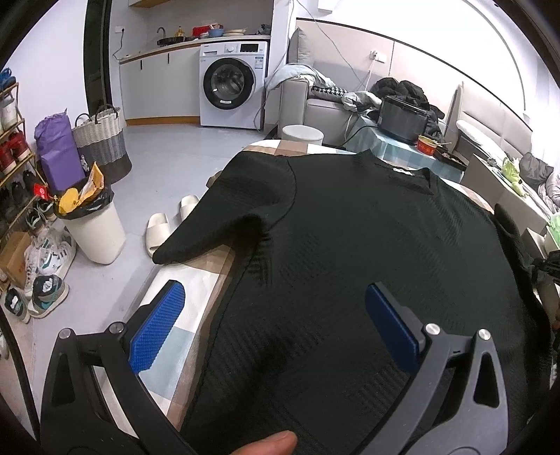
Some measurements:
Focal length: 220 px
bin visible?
Yes.

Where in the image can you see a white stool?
x=302, y=134

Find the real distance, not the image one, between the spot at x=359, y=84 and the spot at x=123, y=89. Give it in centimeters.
315.0 centimeters.

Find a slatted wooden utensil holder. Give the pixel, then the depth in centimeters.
Slatted wooden utensil holder not visible.

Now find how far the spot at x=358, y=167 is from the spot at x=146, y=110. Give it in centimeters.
299.7 centimeters.

